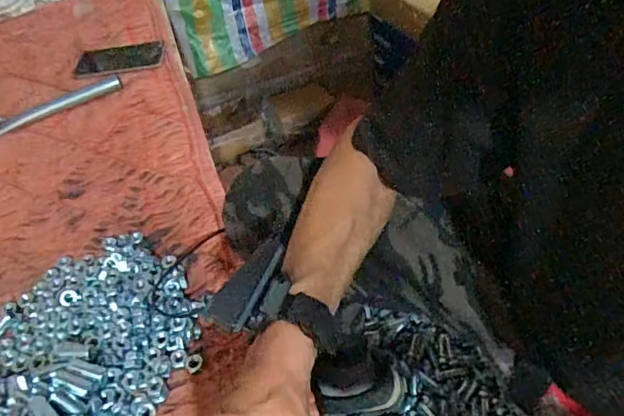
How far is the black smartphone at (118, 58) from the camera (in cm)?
85.0
